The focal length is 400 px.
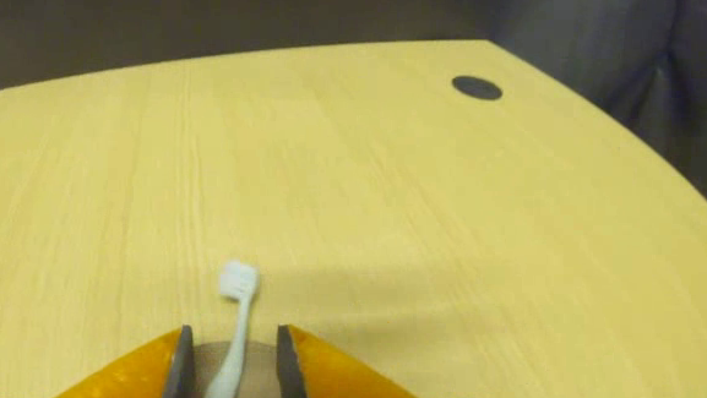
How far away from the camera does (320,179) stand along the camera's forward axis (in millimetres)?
245

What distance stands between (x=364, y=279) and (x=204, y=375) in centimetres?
9.1

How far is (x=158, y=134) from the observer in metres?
0.262

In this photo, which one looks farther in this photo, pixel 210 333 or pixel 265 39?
pixel 265 39

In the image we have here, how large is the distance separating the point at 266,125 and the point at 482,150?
16.9 centimetres

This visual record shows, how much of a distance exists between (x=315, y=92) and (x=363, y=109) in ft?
0.165

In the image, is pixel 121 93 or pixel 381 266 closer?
pixel 381 266

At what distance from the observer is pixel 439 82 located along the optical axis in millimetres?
378

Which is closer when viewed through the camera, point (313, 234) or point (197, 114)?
point (313, 234)

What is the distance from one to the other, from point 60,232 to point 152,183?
0.069 meters

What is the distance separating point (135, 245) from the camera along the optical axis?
182 mm

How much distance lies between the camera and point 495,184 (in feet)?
0.862

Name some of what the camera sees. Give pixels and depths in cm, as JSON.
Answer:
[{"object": "pale toothbrush", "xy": [218, 392], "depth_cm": 12.6}]

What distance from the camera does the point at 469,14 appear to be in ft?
1.463

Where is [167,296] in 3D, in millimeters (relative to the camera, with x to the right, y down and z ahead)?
(-83, 55, 163)

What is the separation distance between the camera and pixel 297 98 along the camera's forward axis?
323mm

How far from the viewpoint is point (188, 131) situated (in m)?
0.268

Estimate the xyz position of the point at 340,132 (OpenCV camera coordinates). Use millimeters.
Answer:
(-9, -55, 289)
